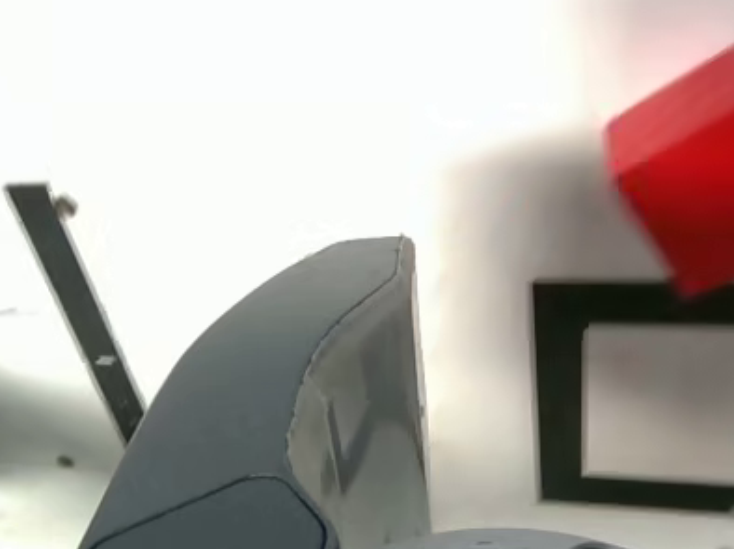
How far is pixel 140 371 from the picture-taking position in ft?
1.018

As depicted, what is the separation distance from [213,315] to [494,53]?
5.73 inches

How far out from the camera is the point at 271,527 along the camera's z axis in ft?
0.227

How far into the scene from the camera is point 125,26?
231mm

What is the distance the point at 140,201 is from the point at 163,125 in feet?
0.107

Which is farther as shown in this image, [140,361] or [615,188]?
[140,361]

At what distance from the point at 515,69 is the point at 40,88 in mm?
158

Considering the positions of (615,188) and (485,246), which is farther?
(485,246)

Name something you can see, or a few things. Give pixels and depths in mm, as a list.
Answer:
- red cube (720, 168): 164 mm

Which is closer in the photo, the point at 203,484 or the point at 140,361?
the point at 203,484

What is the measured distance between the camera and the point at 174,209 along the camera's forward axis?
0.860 ft

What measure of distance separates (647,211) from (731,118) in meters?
0.028

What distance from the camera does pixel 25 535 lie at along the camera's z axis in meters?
0.406

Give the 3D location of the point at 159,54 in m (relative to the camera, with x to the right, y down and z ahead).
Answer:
(-0.064, -0.068, 0.233)

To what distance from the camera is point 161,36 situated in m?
0.230

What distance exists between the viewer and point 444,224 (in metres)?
0.236

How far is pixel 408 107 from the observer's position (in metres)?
0.220

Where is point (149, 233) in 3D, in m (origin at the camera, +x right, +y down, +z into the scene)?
(-0.079, -0.015, 0.270)
